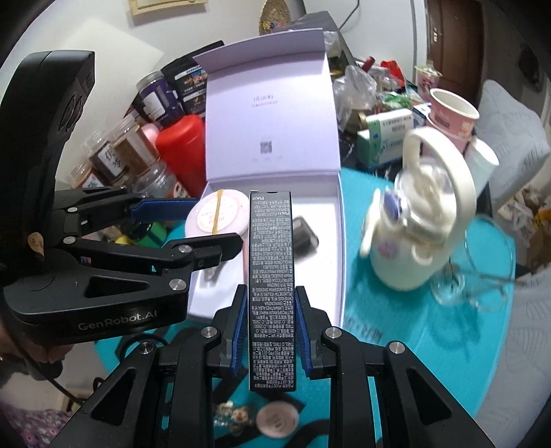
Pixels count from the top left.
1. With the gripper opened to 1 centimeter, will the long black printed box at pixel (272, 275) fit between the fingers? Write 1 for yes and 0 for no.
0
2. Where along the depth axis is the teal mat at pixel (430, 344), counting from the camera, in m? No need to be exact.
0.19 meters
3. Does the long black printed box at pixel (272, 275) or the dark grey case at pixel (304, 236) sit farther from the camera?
the dark grey case
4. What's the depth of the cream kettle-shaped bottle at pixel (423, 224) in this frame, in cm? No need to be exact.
14 centimeters
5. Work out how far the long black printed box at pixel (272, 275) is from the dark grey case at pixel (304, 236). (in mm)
168 millimeters
